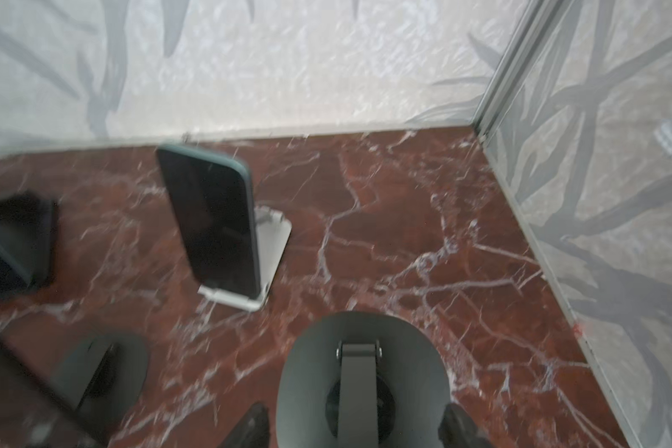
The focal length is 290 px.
Which direction in the picture, left or right, would the phone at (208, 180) travel if it were pushed directly away from the gripper?
=> left
If the phone switched sides relative to the gripper, would it end up on the camera's right?
=> yes
